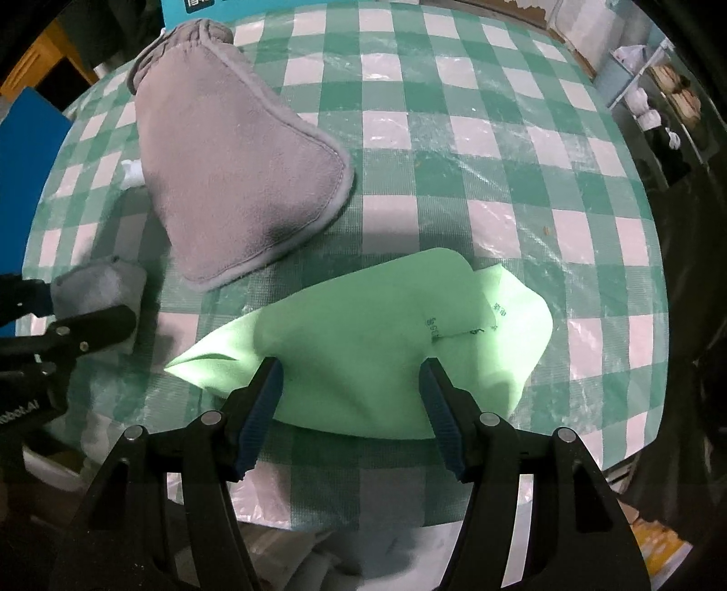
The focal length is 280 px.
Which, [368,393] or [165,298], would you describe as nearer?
[368,393]

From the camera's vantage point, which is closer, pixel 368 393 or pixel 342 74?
pixel 368 393

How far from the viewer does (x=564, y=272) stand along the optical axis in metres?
0.130

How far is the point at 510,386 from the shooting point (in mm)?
115

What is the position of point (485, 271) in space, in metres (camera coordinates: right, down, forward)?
(0.067, -0.011, 0.129)

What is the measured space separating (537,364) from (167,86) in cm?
26.0

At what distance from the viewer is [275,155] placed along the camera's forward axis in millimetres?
123

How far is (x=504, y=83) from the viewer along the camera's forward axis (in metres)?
0.151

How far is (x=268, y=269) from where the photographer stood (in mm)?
139

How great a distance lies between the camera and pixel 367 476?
0.353 ft

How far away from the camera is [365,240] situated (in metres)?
0.142

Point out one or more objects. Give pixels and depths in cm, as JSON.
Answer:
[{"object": "crumpled light green cloth", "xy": [386, 345], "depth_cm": 11.7}]

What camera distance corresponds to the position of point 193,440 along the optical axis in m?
0.060

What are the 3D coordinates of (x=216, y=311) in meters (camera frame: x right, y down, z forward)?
(-0.071, 0.009, 0.135)

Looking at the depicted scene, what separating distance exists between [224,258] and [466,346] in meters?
0.123

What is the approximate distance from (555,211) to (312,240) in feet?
0.493

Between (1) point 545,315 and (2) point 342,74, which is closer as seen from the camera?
(1) point 545,315

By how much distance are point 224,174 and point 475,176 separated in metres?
0.139
